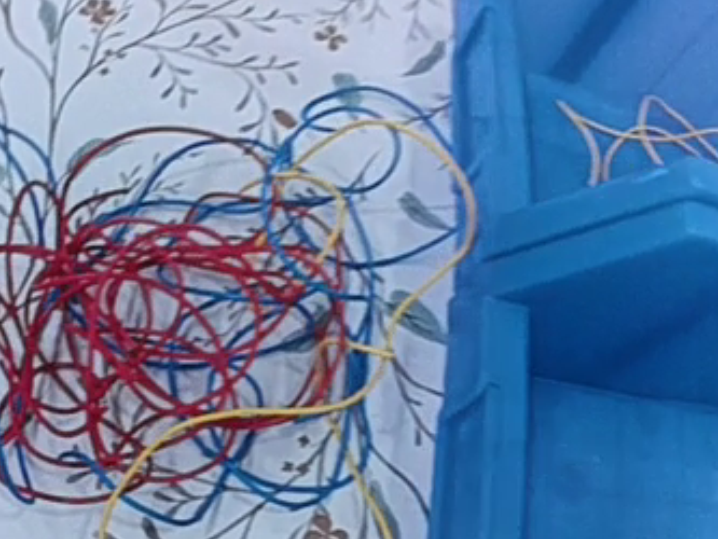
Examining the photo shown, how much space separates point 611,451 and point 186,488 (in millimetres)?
162

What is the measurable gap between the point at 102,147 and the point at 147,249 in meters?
0.049

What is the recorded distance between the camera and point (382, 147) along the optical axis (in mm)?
303

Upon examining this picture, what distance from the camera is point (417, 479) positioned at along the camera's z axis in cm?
24.7

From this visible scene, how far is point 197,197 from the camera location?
0.875ft

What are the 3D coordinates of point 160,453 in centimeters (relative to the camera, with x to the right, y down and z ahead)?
(-6.3, 5.9, 22.4)

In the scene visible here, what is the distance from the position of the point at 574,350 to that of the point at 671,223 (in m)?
0.076

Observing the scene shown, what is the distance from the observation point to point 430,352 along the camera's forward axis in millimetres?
269

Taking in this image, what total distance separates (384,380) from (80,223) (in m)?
0.122

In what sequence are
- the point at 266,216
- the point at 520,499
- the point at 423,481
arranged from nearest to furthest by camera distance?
the point at 520,499 → the point at 423,481 → the point at 266,216

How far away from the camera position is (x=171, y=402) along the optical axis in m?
0.218

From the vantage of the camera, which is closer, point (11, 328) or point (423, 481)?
point (11, 328)

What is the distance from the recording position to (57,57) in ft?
0.905

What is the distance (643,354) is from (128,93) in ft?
0.720

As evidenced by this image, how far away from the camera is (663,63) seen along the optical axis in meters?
0.326

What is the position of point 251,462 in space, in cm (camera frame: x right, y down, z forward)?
(-3.4, 6.3, 23.2)

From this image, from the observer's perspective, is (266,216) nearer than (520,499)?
No

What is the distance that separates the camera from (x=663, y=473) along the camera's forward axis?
0.275 metres

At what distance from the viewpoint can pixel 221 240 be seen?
0.258 metres

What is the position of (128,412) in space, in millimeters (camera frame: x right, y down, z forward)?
(-74, 47, 226)

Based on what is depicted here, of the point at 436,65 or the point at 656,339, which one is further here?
the point at 436,65

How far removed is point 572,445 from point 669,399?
0.055 m

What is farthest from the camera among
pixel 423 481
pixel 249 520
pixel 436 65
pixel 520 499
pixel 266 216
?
pixel 436 65
